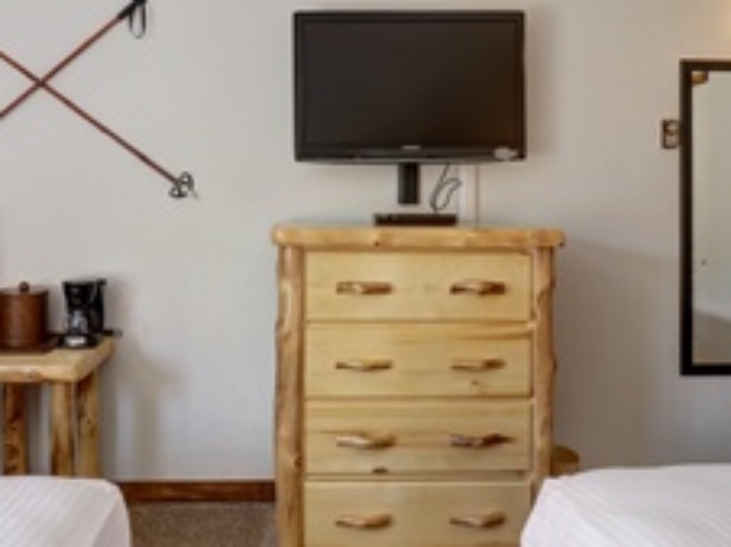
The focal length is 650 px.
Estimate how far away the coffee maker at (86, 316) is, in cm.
244.7
